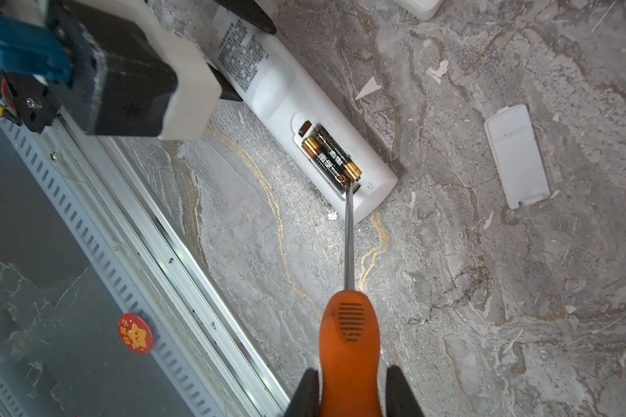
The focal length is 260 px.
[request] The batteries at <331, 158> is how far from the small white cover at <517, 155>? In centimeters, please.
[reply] 12.5 centimeters
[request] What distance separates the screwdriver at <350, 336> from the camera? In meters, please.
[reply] 0.087 meters
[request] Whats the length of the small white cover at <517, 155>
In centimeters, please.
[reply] 6.1 centimeters
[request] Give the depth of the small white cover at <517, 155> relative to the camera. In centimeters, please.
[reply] 17.3 centimeters
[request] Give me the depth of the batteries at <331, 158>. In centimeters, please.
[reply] 19.0 centimeters
